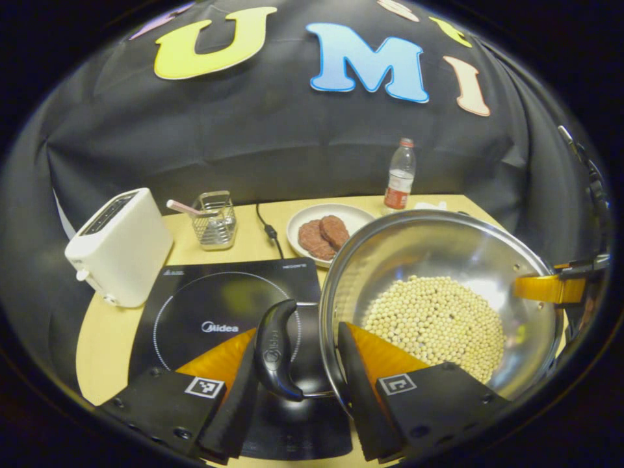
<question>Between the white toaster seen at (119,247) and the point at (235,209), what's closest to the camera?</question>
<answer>white toaster seen at (119,247)</answer>
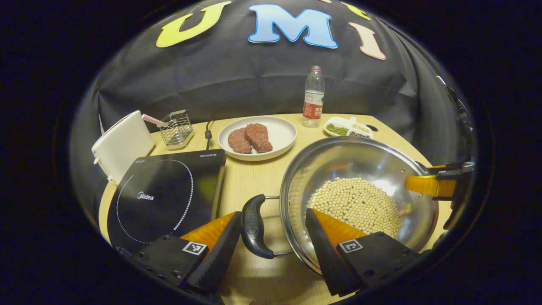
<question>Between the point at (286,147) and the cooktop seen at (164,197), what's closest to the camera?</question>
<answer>cooktop seen at (164,197)</answer>
